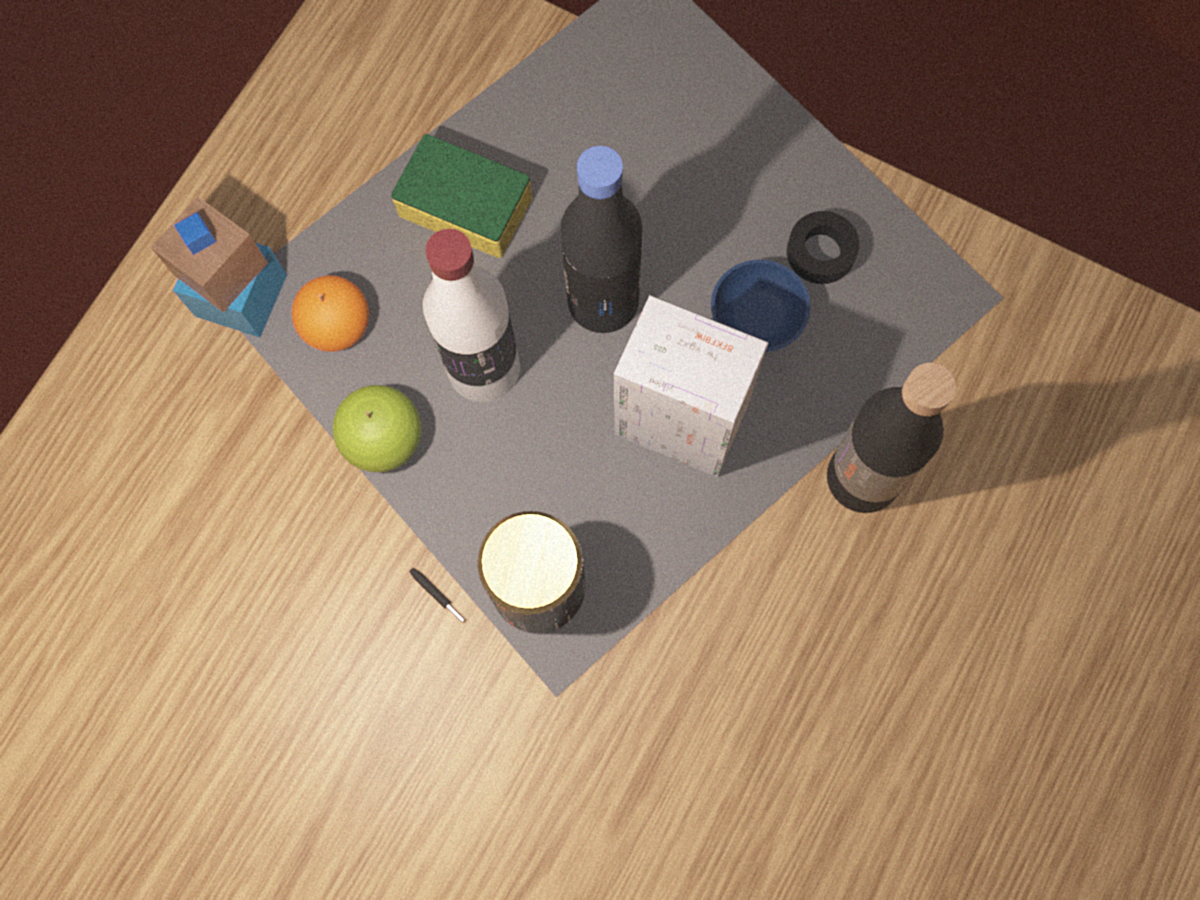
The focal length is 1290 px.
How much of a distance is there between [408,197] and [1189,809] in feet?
2.52

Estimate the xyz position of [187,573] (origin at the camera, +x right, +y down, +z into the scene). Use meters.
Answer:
(-0.326, 0.098, 1.018)

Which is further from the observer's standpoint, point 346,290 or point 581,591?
point 346,290

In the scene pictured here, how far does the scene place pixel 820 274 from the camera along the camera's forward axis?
1058mm

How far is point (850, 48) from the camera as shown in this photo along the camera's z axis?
2204 mm

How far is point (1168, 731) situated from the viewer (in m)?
0.98

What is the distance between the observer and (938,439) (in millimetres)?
885

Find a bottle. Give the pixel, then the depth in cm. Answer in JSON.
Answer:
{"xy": [601, 246], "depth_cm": 91.8}

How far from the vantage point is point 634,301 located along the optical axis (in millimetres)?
1037

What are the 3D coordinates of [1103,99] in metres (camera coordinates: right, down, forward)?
(0.849, -0.591, 2.172)

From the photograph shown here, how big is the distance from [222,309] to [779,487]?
1.512 ft

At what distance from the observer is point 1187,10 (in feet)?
7.27

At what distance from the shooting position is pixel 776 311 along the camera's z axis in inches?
41.95

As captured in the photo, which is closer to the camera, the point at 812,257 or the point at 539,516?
the point at 539,516

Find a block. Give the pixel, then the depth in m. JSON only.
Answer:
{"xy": [216, 261], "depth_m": 0.967}

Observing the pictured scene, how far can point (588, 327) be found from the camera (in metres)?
1.06

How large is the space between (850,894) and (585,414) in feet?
1.37

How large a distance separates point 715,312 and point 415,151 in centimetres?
28.3

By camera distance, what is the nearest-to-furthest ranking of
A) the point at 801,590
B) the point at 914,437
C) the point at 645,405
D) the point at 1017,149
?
the point at 914,437, the point at 645,405, the point at 801,590, the point at 1017,149
